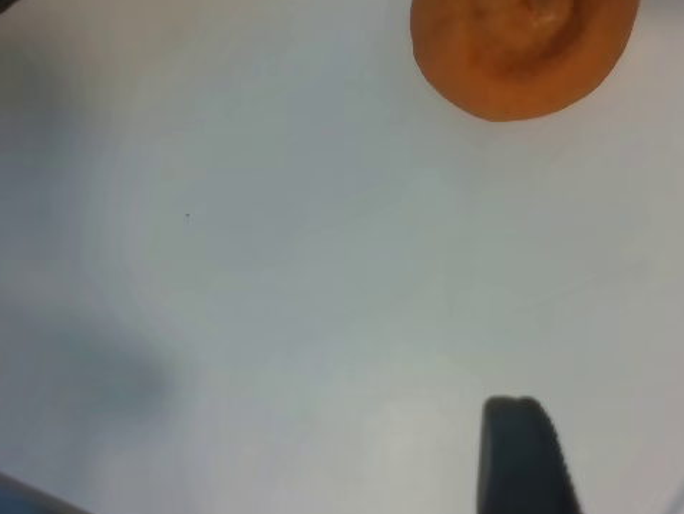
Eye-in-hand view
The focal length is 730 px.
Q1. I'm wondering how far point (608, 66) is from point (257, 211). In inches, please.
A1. The distance is about 6.7 inches.

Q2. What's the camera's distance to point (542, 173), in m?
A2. Point (542, 173) sits about 0.330 meters away.

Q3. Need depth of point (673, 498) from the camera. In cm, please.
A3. Maybe 33.7 centimeters.

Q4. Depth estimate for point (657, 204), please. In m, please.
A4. It's about 0.322 meters away.

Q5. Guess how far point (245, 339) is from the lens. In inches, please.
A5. About 14.4 inches from the camera.

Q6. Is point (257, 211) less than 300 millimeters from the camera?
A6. no

